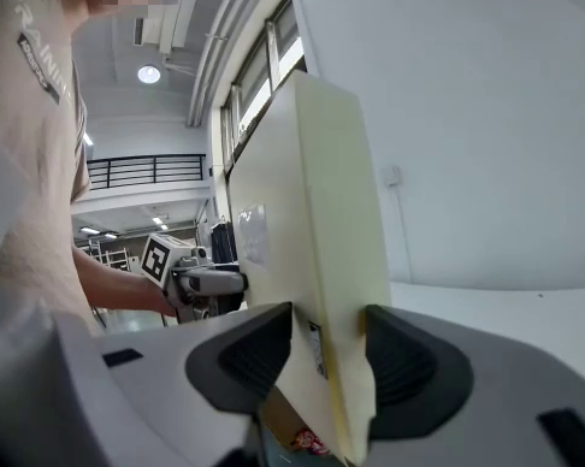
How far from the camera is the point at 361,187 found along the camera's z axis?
0.096m

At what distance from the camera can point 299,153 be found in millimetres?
91

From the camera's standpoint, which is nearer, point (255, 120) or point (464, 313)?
point (464, 313)

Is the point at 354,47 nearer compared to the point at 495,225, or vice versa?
the point at 495,225

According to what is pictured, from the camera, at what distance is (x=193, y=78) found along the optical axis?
3.409 m

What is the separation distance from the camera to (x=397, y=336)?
6.4 cm

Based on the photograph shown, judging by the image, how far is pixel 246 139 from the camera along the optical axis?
2.557 m

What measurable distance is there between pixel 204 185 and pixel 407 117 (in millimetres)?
5052

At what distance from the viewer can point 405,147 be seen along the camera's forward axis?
62.3cm

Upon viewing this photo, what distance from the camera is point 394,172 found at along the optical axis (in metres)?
0.690

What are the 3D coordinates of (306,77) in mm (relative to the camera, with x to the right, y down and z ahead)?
(4, -96, 89)

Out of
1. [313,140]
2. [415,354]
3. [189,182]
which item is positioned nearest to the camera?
[415,354]

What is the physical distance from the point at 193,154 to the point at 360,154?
568.1 centimetres

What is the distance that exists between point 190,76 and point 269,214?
5.509 m

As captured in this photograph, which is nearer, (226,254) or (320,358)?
(320,358)

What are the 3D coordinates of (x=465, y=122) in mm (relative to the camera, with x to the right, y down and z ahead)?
(608, -398, 394)

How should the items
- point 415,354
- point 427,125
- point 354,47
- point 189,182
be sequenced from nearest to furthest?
1. point 415,354
2. point 427,125
3. point 354,47
4. point 189,182

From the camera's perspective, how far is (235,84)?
3.206 m

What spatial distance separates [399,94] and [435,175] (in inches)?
16.07

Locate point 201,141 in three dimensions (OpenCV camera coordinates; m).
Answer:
(-2.669, -2.514, 4.661)

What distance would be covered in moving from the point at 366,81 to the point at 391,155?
1.437 ft

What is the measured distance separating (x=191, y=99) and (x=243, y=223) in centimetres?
531.8

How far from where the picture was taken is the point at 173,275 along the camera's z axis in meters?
0.269
